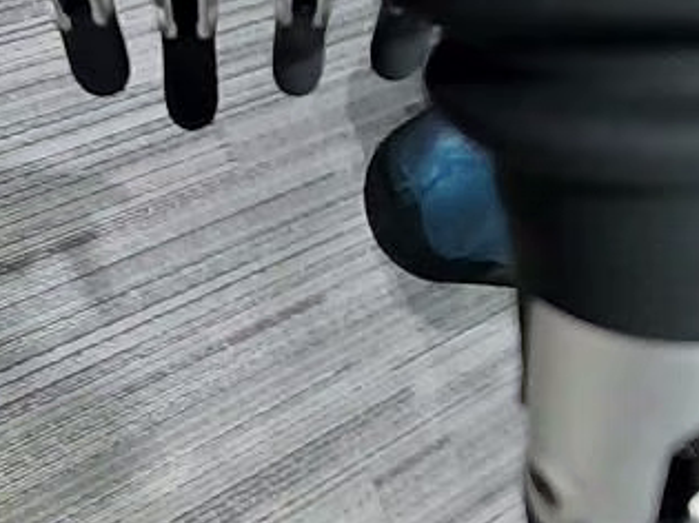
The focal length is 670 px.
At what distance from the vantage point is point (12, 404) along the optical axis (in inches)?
19.25

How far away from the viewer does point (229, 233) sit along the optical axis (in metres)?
0.579

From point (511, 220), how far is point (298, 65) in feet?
0.366

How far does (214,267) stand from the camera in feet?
1.874

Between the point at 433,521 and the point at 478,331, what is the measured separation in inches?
7.47

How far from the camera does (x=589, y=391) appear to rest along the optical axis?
0.087 m

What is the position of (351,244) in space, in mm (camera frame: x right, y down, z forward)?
(1, -16, 639)

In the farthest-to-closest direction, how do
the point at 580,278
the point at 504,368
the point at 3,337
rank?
the point at 504,368 → the point at 3,337 → the point at 580,278

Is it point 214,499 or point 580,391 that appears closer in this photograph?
point 580,391

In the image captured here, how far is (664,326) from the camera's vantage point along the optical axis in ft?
0.254

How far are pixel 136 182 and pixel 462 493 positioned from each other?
17.22 inches

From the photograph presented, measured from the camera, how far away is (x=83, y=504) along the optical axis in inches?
20.23

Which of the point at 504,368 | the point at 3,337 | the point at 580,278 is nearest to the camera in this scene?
the point at 580,278

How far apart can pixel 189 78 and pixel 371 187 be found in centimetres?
48.6

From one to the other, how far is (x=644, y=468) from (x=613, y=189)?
42mm

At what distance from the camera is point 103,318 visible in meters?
0.524

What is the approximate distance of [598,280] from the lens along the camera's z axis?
0.077 m

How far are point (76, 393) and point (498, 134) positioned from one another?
1.688 feet

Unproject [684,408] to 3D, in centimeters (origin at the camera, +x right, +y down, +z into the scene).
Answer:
(3.8, 1.7, 8.5)

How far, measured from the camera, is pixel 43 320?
50.1 centimetres

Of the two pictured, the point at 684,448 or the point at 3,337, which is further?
the point at 3,337

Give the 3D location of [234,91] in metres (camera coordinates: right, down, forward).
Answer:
(-0.104, -0.153, 0.585)

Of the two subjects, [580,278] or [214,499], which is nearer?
[580,278]
